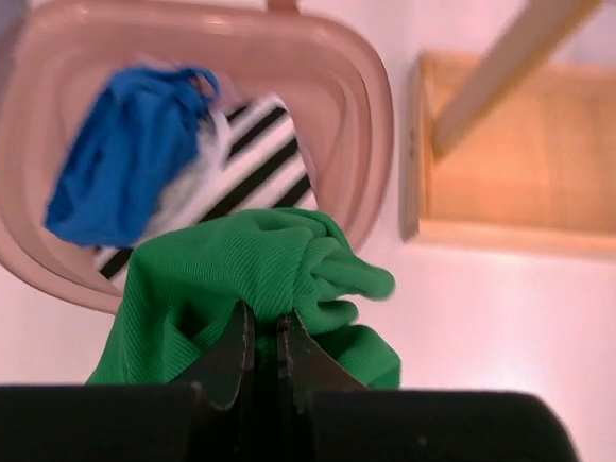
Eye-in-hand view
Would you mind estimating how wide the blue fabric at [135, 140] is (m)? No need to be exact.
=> Around 0.11 m, I'd say.
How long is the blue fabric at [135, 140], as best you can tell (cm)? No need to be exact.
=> Somewhere around 19 cm.
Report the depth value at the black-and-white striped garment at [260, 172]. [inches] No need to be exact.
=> Looks like 16 in.
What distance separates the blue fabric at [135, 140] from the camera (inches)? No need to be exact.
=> Depth: 15 in.
